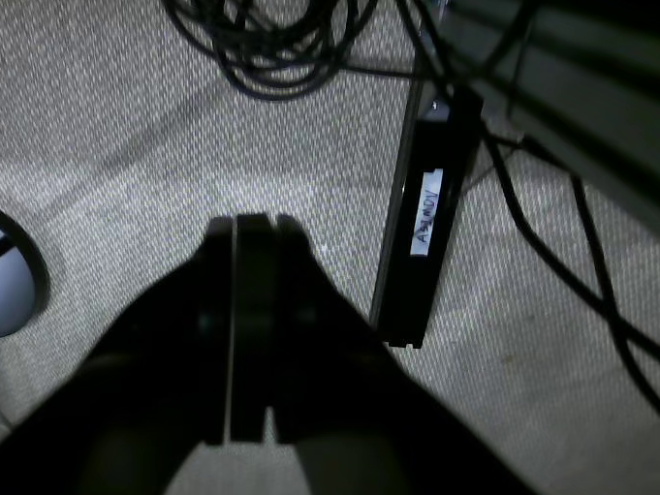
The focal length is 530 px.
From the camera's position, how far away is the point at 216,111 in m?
0.610

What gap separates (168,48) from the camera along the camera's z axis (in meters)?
0.581

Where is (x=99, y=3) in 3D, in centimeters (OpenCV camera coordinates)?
(-25.1, -26.6, 56.0)

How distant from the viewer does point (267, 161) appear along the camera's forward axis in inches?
24.96

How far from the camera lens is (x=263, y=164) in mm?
636

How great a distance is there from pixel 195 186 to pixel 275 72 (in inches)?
6.67

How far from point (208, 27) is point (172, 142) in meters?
0.138

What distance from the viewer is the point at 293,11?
0.567m

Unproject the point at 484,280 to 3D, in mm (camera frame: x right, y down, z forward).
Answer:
(196, 44, 718)

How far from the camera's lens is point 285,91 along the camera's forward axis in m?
0.591

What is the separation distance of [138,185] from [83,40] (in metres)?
0.175

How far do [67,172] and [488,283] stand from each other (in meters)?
0.564

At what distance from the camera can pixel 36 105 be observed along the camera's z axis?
608 mm

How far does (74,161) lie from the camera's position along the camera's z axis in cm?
63.7

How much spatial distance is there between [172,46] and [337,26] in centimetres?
18.2

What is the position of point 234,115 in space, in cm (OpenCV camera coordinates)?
(-11.3, -15.2, 61.2)

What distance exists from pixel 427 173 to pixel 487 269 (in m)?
0.164

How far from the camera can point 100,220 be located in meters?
0.672
